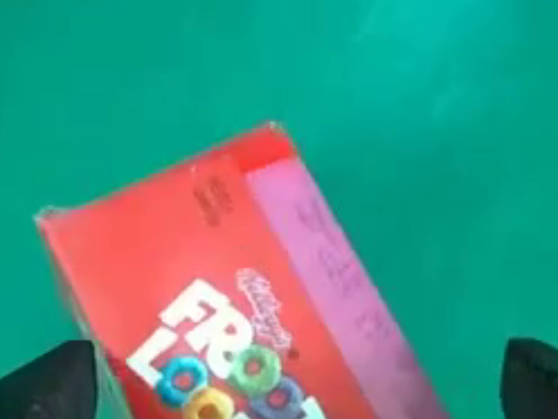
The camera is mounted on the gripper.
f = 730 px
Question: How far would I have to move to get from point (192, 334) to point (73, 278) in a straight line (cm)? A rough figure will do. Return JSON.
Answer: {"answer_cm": 2}

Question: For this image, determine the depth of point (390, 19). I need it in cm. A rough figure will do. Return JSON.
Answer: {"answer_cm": 28}

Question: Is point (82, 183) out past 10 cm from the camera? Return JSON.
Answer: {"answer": true}

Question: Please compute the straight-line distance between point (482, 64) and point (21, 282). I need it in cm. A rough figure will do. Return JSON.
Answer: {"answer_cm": 18}

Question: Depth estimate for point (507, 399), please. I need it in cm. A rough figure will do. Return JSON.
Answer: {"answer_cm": 11}

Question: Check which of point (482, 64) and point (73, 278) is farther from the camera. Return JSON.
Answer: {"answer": "point (482, 64)"}

